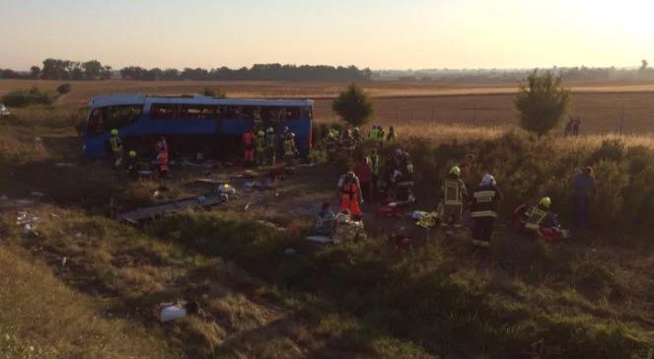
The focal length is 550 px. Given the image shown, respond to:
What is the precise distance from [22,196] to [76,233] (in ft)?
15.4

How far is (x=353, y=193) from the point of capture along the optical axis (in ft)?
39.5

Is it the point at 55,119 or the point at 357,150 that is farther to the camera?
the point at 55,119

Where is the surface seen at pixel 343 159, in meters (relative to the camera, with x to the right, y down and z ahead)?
(0.60, -0.72, 19.70)

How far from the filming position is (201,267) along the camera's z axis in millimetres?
10977

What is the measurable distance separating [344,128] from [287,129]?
631cm

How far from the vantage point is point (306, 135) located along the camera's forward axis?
23.3m

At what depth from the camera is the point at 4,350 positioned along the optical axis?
565 cm

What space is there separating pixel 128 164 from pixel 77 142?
29.8 feet

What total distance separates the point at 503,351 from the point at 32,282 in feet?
24.6

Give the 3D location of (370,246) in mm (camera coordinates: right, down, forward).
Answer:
(891, 1366, 11297)

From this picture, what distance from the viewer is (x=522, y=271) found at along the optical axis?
10625 millimetres

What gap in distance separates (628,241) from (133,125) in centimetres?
1679

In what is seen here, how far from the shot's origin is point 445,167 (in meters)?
17.7

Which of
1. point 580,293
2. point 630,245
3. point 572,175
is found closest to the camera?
point 580,293

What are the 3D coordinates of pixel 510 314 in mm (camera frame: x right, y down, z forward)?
(2950, 2165, 8852)

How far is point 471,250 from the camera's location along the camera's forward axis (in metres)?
11.3

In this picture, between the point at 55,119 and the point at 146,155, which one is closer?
the point at 146,155

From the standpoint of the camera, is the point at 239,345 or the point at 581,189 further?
the point at 581,189

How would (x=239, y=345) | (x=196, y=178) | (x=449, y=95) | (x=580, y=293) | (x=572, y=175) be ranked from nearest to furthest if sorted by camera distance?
(x=239, y=345)
(x=580, y=293)
(x=572, y=175)
(x=196, y=178)
(x=449, y=95)

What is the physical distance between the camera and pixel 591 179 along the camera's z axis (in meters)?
12.8

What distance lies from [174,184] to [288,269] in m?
7.88

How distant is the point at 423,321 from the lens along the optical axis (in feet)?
30.0
